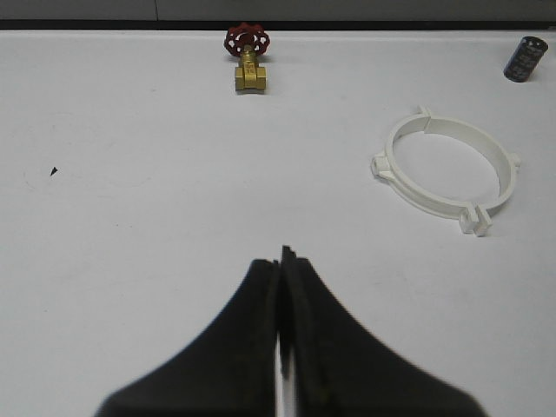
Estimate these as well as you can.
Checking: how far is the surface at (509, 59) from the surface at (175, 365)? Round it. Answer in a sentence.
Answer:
Taking depth into account, the surface at (509, 59) and the surface at (175, 365) are 0.61 m apart.
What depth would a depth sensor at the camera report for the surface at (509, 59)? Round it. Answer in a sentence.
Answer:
Along the camera's viewing axis, the surface at (509, 59) is 0.55 m out.
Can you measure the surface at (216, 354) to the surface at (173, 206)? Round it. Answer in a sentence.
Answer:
The segment joining the surface at (216, 354) and the surface at (173, 206) has a length of 0.32 m.
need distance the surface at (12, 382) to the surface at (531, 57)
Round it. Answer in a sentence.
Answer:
Measured in 3D, the distance from the surface at (12, 382) to the surface at (531, 57) is 0.58 m.
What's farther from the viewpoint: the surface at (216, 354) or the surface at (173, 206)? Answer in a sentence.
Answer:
In terms of distance to the camera, between the surface at (216, 354) and the surface at (173, 206) the larger belongs to the surface at (173, 206).
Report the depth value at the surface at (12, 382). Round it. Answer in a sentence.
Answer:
Measured from the camera, the surface at (12, 382) is 0.29 m away.
